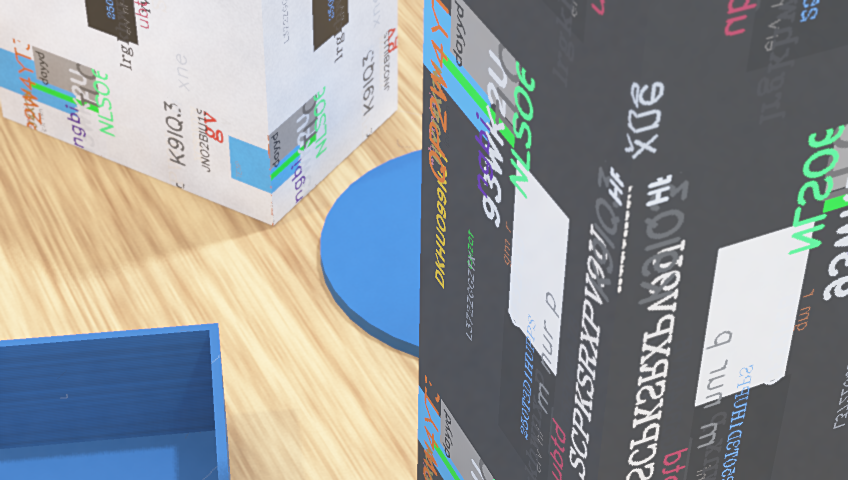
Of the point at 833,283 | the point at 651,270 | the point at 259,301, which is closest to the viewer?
the point at 651,270

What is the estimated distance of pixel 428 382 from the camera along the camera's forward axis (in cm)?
38.4

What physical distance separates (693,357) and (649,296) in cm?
2.1

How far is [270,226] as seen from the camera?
48.7cm

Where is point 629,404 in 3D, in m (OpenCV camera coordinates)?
(0.035, 0.028, 0.303)

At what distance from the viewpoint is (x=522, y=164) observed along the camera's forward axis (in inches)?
12.03

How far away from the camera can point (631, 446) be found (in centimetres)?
31.0

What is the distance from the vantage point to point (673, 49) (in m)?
0.257

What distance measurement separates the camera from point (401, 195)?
1.613ft

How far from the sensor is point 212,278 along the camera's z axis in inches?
18.50

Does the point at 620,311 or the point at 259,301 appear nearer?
the point at 620,311

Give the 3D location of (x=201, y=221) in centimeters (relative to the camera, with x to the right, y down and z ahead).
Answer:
(-6.1, -0.5, 48.8)

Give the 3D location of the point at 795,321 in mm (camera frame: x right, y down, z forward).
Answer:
(65, 14, 309)

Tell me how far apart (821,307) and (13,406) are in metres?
0.193

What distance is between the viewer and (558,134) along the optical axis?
28.9 centimetres

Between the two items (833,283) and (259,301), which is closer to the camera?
(833,283)

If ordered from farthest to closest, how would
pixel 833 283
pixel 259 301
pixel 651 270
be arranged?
pixel 259 301, pixel 833 283, pixel 651 270

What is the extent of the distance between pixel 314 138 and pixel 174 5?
0.057m

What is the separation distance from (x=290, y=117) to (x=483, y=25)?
0.572ft

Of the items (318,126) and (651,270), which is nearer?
(651,270)

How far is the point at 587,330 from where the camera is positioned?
29.9 cm

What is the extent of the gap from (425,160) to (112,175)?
17.8 cm

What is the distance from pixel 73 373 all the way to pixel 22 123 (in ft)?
0.450
